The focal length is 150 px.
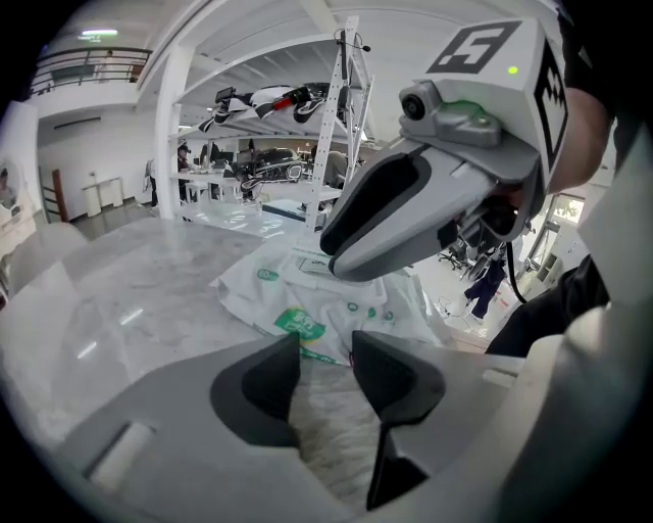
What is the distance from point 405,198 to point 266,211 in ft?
5.966

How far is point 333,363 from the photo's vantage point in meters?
0.121

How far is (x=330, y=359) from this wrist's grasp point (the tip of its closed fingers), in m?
0.037

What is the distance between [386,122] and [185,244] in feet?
16.134

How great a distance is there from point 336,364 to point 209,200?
2.589 metres

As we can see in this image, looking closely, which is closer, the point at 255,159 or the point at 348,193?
the point at 348,193

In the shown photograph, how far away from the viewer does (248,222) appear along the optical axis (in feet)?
4.348

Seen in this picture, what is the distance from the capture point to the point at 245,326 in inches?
4.84

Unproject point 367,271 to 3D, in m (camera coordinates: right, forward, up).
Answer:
(0.025, 0.090, -0.008)

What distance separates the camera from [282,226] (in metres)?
1.350

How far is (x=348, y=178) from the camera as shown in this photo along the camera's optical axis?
1.141 meters

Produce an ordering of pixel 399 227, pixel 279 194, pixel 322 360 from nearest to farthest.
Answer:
pixel 399 227 → pixel 322 360 → pixel 279 194

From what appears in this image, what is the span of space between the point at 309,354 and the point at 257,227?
1325 millimetres

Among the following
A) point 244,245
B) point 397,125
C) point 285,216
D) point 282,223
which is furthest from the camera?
point 397,125

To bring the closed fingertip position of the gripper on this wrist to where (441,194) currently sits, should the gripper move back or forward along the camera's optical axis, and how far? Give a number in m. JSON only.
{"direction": "back", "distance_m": 0.045}

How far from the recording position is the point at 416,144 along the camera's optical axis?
8.9 cm

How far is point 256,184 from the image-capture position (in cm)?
81.4

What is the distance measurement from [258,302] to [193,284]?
0.314 feet

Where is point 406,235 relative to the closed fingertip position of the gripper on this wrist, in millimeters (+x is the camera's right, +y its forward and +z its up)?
(33, -37, 65)

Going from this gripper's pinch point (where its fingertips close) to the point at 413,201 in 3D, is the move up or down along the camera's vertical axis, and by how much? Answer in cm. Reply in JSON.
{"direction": "up", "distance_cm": 8.4}

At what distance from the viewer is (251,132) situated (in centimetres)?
112.3

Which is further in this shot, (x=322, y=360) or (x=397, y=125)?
(x=397, y=125)

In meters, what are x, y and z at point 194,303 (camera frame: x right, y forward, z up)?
(-0.133, 0.126, -0.047)

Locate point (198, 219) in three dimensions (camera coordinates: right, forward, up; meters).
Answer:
(-1.271, 1.263, 0.393)

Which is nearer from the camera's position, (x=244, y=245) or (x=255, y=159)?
(x=244, y=245)

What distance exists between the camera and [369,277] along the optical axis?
0.093 metres

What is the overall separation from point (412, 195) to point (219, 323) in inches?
7.05
